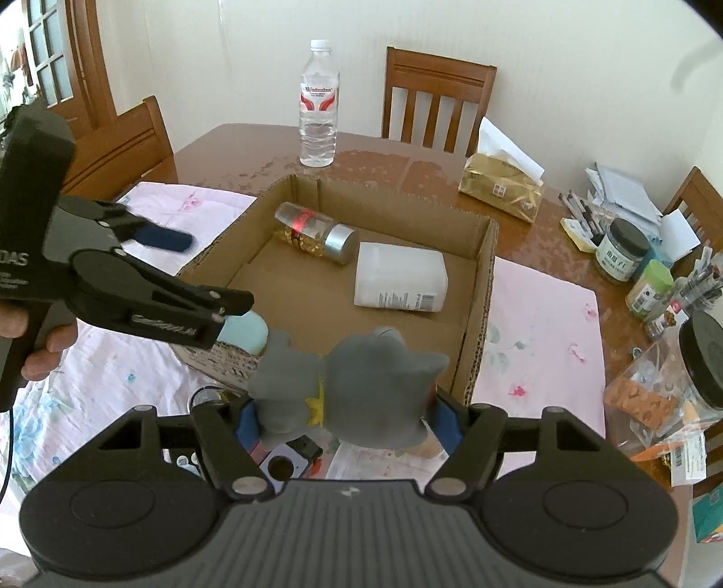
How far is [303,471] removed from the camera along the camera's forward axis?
0.20 meters

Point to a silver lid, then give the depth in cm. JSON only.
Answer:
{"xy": [342, 244], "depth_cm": 32.8}

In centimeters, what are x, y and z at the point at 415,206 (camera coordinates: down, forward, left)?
(-11.6, 35.8, -7.1)

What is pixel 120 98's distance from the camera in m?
1.32

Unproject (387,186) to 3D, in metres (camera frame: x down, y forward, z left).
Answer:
(-0.195, 0.500, -0.057)

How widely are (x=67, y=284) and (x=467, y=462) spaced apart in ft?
0.54

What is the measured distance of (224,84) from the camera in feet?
3.89

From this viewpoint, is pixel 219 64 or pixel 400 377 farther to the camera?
pixel 219 64

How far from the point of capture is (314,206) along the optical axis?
0.40m

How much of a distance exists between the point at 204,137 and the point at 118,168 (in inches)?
8.26

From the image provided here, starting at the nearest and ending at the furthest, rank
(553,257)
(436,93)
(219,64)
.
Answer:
(553,257) → (436,93) → (219,64)

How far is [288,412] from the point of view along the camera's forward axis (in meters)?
0.11

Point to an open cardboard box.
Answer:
[479,289]

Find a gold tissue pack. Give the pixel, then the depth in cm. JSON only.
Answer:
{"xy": [502, 185], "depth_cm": 44.4}

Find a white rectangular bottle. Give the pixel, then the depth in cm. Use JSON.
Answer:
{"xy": [399, 282], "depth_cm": 29.4}

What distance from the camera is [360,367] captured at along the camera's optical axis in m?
0.12

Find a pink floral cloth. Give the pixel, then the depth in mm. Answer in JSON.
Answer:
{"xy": [542, 335], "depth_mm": 326}

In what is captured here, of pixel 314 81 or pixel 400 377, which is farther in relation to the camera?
pixel 314 81

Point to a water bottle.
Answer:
[319,104]

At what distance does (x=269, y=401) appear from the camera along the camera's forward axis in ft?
0.36

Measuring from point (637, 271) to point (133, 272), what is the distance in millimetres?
584

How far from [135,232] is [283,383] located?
188 millimetres

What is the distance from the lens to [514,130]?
101.0cm
